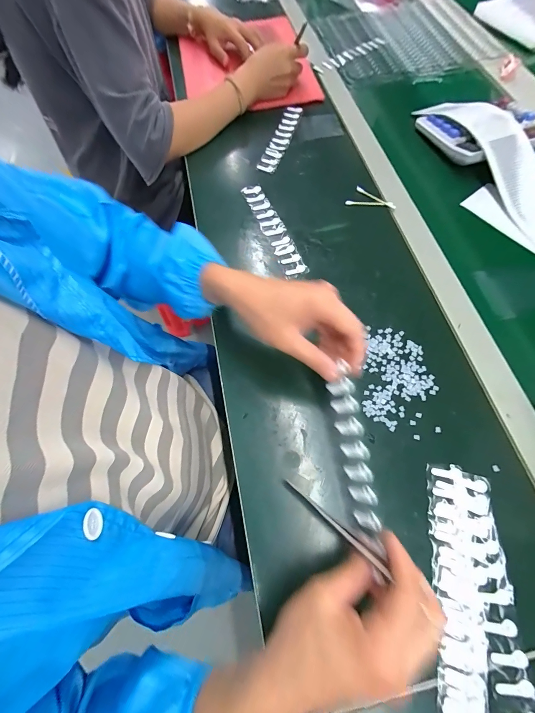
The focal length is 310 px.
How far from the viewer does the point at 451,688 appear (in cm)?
25.1

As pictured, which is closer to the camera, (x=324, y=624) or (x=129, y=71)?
(x=324, y=624)

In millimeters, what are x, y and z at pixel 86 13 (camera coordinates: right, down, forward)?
(-239, -454, 406)

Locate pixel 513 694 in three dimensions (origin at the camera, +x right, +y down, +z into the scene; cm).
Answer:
(20.0, 27.5, 25.0)

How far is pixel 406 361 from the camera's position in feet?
1.229

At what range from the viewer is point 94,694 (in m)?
0.264

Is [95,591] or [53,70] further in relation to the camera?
[53,70]

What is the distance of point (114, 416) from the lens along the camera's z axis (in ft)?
0.935

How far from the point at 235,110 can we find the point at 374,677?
77.2 cm

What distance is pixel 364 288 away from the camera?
420mm

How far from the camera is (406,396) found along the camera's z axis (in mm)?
357

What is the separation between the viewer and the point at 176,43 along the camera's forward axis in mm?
736

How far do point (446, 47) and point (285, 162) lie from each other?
1.849ft

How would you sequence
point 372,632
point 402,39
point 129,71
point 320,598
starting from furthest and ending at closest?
point 402,39 → point 129,71 → point 320,598 → point 372,632

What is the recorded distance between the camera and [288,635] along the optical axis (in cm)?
22.8

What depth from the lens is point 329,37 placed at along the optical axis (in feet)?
2.409

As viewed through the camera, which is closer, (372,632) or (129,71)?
(372,632)

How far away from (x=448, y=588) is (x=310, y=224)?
0.469m

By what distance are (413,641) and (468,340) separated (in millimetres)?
322

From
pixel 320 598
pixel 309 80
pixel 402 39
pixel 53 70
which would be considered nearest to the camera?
pixel 320 598

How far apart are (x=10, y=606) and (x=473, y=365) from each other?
1.510 ft

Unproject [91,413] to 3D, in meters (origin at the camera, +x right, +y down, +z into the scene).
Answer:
(-0.145, 0.048, 0.254)

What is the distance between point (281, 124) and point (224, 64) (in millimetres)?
236
